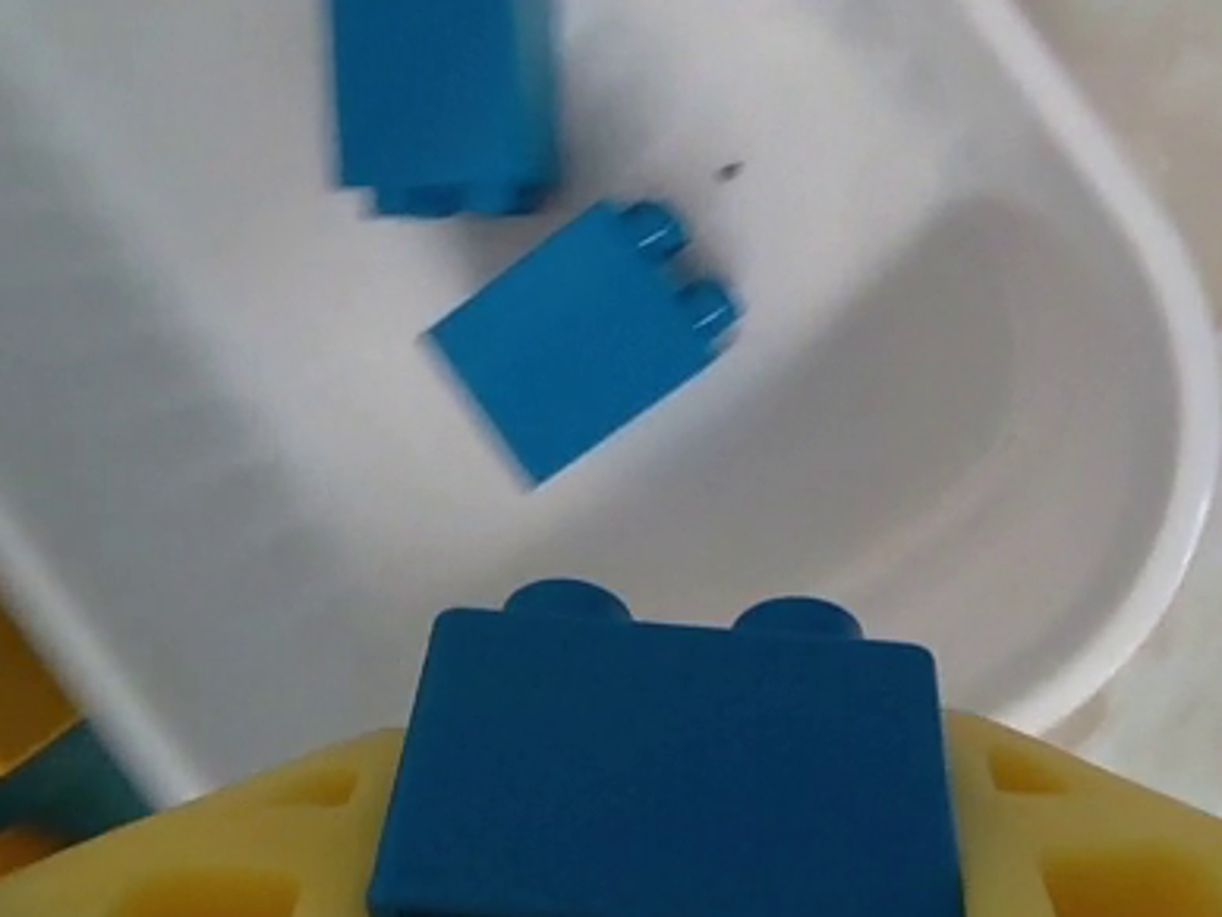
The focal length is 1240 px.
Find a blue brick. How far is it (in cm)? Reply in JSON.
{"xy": [672, 839], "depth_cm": 6.2}
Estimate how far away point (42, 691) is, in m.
0.260
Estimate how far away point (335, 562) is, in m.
0.242
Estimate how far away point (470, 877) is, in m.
0.060
